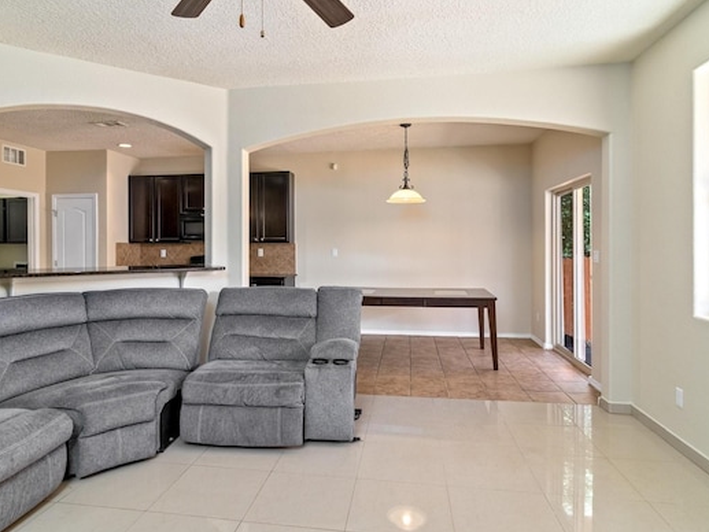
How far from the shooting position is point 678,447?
287 cm

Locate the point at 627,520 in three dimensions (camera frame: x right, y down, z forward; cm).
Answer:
(122, 114, 212)

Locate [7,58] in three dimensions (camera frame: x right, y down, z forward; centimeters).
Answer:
(-234, -140, 283)

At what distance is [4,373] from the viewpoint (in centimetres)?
236

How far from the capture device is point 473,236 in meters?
6.17

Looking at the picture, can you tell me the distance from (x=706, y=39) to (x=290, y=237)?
453cm

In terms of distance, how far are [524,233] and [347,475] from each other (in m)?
4.58

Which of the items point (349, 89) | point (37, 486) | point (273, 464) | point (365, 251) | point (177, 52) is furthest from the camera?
point (365, 251)

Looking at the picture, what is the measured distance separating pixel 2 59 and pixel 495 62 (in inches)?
135

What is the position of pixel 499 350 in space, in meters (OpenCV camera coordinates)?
(1.70, 0.99, 5.41)

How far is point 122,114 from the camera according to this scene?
3358mm

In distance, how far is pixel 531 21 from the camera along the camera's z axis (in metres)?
2.74

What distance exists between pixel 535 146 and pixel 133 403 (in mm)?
5426

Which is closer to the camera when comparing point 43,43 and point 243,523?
point 243,523

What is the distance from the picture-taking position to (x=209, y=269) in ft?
12.0

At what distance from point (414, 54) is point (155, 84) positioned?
2.04 metres

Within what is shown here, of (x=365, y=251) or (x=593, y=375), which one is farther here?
(x=365, y=251)

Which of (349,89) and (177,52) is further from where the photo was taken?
(349,89)

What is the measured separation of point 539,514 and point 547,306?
3707mm

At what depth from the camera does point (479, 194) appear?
6124 millimetres

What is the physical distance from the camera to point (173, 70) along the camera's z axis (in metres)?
3.35

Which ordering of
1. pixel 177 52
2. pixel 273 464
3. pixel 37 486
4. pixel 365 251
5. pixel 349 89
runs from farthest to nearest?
pixel 365 251, pixel 349 89, pixel 177 52, pixel 273 464, pixel 37 486

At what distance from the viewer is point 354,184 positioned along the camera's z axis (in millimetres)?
6299
